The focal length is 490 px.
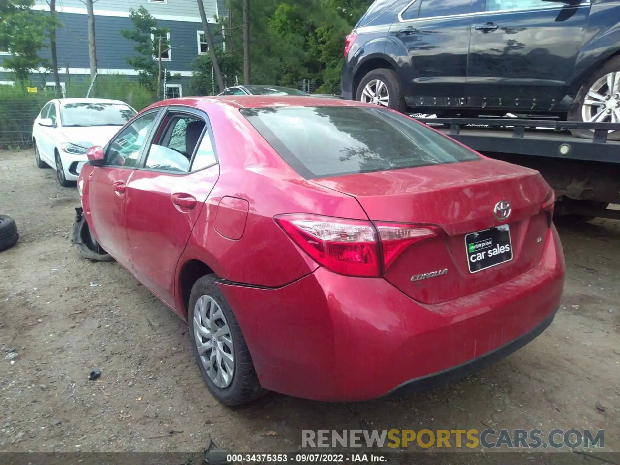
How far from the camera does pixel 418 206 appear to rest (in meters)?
2.05

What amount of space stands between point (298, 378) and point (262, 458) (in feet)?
1.78

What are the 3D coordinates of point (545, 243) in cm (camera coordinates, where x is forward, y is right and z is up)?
(265, 128, -6)

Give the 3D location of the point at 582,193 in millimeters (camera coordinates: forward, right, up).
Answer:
(4406, 2470, 356)

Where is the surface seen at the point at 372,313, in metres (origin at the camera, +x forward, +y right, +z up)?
(1.95, 0.25, -0.33)

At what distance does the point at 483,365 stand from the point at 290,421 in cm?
108

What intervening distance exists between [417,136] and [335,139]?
0.65 m

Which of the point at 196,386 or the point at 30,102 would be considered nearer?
the point at 196,386

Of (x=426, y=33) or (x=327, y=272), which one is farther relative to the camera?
(x=426, y=33)

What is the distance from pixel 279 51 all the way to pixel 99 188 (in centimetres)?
1980

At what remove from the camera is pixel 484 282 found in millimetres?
2273

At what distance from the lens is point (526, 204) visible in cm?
241

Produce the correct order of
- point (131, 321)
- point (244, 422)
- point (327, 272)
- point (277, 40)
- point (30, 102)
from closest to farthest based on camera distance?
1. point (327, 272)
2. point (244, 422)
3. point (131, 321)
4. point (30, 102)
5. point (277, 40)

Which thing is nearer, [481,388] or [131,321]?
[481,388]

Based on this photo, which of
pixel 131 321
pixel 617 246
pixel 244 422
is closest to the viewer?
pixel 244 422

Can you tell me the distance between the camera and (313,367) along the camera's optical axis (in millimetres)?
2086

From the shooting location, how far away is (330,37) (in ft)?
74.1

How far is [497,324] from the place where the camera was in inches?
88.3

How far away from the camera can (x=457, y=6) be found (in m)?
5.28

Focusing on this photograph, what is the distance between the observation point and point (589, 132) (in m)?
4.18

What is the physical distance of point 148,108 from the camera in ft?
12.4

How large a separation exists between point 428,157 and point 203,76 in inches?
953

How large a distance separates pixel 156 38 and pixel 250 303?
84.1 ft
